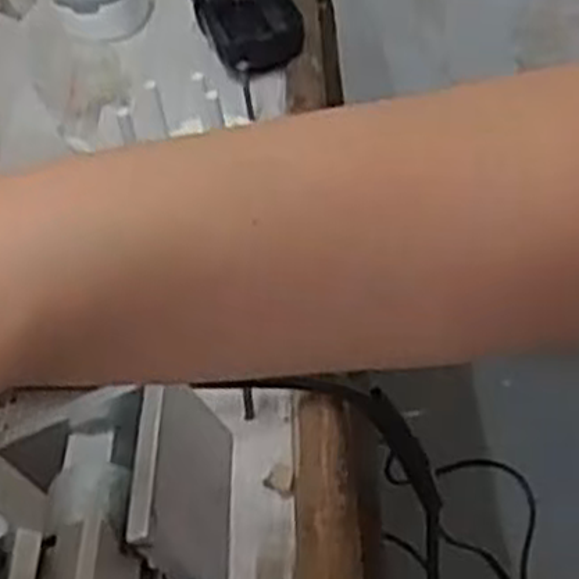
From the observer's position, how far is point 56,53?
0.609m

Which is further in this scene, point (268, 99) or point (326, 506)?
point (268, 99)

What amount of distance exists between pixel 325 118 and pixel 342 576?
0.165 m

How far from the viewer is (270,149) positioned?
21.7 cm

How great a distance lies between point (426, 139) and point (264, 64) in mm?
402

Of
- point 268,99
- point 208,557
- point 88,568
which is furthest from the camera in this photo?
point 268,99

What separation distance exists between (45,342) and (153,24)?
561mm

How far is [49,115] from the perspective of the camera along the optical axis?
1.987ft

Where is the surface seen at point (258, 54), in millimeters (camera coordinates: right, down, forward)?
(-17, -134, 627)

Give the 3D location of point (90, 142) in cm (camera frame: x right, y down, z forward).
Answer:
(-10.8, -8.0, 59.4)

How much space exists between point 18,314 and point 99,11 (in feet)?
1.773

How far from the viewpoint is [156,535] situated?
25.4 centimetres

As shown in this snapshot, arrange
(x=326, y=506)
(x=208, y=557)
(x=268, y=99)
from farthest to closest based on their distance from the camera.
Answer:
(x=268, y=99) → (x=326, y=506) → (x=208, y=557)

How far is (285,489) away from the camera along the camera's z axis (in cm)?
37.8

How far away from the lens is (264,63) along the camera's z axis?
2.073 ft

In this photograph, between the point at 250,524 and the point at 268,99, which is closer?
the point at 250,524

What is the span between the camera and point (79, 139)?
593 mm

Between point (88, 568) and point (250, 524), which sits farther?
point (250, 524)

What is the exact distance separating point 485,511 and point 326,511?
776 mm

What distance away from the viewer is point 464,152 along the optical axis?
251 millimetres

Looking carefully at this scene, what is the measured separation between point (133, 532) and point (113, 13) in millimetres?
491

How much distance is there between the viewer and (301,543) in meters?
0.353

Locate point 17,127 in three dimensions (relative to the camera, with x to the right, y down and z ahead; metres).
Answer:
(-0.151, -0.090, 0.608)
